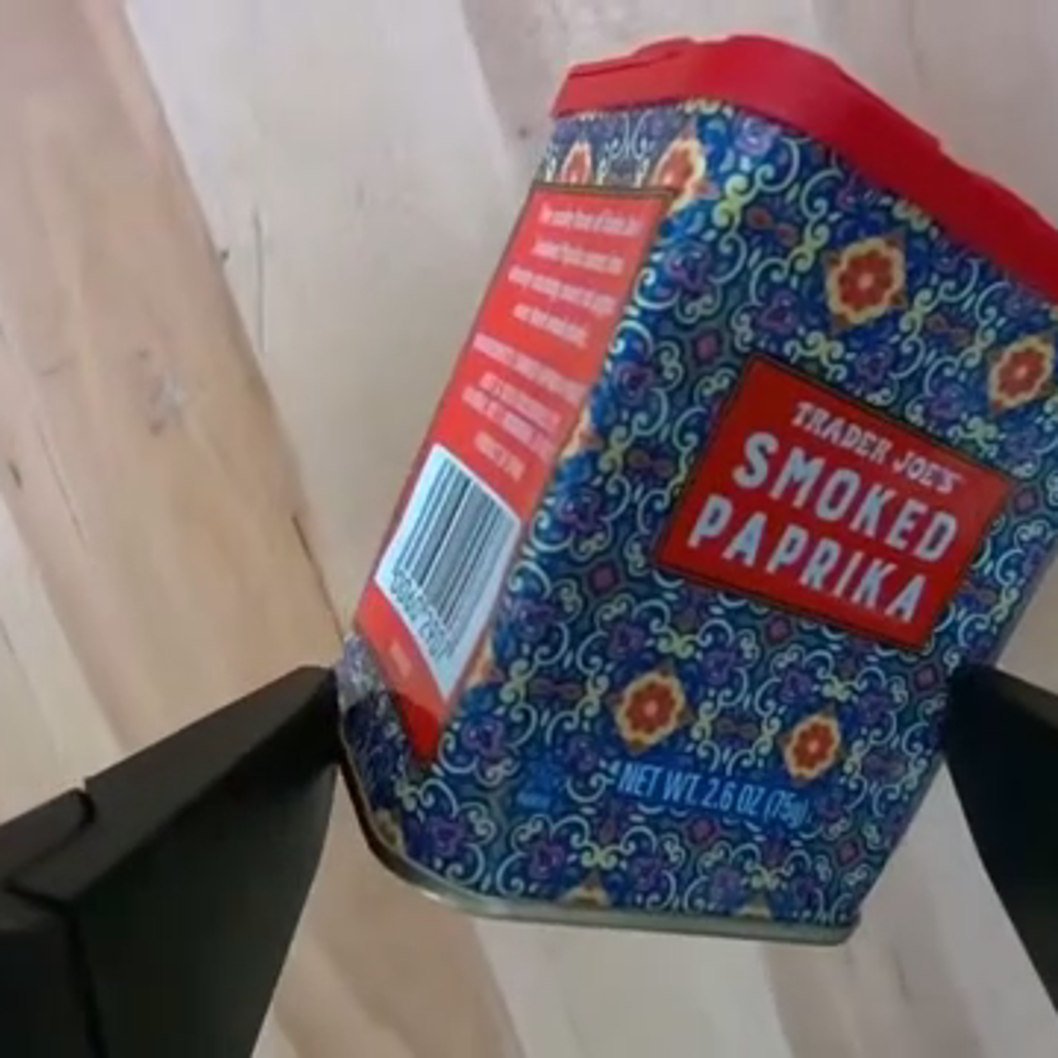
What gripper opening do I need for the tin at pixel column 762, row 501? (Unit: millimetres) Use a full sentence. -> The estimated width of the tin at pixel column 762, row 501 is 65 millimetres.
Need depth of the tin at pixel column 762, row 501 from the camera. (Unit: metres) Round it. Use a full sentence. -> The distance between the lens and the tin at pixel column 762, row 501 is 0.09 metres.
